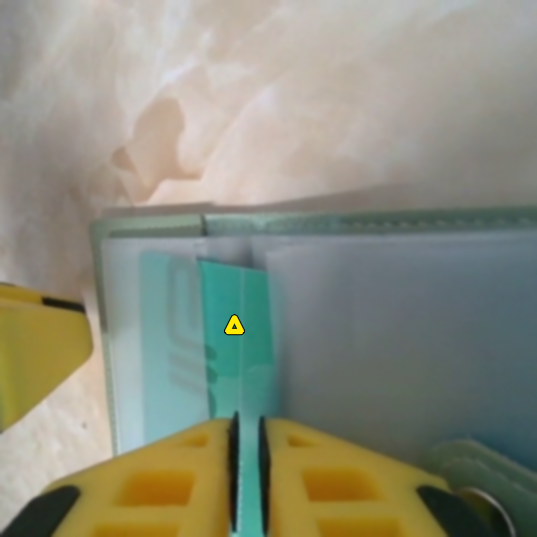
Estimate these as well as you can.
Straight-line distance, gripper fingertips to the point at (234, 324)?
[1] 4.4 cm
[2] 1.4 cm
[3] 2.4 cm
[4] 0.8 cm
[3] 2.4 cm
